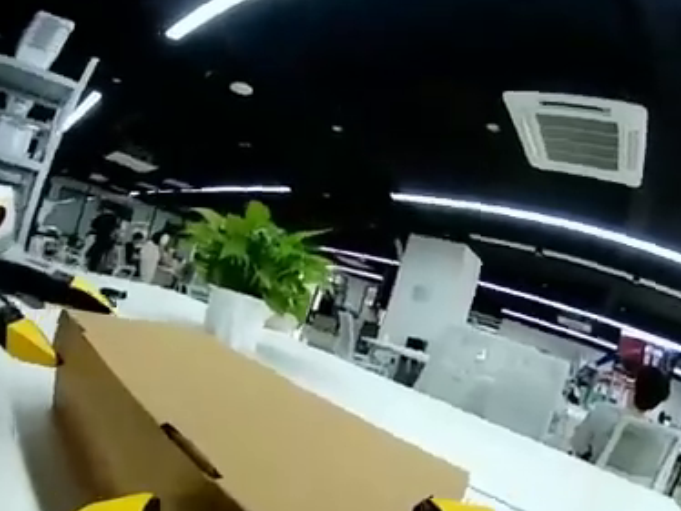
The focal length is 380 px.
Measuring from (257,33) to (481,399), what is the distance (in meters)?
2.79

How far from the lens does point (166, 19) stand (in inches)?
93.38

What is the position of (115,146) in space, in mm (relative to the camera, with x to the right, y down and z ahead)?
(-3005, -1676, 4547)

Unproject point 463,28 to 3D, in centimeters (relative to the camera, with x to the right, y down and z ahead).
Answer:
(79.3, -142.1, 197.4)

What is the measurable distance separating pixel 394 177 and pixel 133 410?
4224 millimetres

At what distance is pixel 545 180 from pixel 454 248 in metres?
2.40

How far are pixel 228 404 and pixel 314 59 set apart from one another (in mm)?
3022

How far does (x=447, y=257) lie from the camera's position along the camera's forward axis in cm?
538.0

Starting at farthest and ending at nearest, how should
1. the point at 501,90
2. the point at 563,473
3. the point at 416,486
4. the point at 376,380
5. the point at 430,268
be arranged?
the point at 430,268
the point at 501,90
the point at 376,380
the point at 563,473
the point at 416,486

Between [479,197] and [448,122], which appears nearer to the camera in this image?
[448,122]

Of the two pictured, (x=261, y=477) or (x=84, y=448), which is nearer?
(x=261, y=477)

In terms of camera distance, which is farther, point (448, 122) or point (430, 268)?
point (430, 268)

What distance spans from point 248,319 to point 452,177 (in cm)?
333.0

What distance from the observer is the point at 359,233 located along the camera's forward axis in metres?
5.41

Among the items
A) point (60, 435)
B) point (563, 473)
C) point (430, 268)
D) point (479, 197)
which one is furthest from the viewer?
point (430, 268)

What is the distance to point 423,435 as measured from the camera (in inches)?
23.58

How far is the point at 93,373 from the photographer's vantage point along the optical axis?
0.595 ft

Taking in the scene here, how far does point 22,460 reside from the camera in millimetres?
155

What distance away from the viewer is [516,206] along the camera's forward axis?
11.994 feet

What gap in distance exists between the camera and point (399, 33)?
2.22m

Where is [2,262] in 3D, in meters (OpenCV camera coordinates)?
(-0.302, -0.011, 0.250)

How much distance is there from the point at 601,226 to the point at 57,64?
5.44 m

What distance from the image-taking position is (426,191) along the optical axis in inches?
164.30
